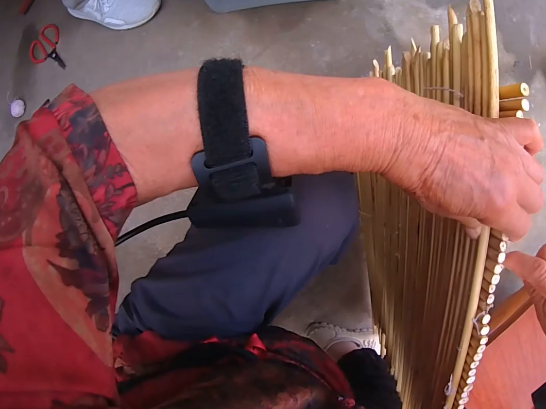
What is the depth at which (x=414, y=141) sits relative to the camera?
6.00 inches

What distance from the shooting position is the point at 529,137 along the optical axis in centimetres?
15.5

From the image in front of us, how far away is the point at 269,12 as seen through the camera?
1.903 feet

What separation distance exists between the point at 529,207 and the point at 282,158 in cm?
16.4

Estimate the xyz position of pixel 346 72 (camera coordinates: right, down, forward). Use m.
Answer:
(0.148, -0.285, 0.626)

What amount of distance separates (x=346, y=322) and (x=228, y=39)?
0.711m

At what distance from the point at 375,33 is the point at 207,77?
0.622 meters

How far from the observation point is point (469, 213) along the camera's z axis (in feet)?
0.513

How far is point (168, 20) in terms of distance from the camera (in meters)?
0.576

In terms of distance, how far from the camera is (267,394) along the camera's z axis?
6.45 inches

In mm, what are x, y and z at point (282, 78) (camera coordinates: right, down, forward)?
(3, -63, 150)

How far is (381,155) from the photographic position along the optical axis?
156 millimetres

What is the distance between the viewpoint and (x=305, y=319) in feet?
2.406

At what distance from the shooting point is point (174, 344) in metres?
0.293

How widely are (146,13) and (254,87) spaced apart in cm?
58.2

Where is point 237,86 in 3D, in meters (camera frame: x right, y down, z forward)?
(-0.018, -0.054, 0.138)

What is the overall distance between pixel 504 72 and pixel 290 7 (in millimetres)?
574

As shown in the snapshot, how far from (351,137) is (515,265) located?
0.574 feet
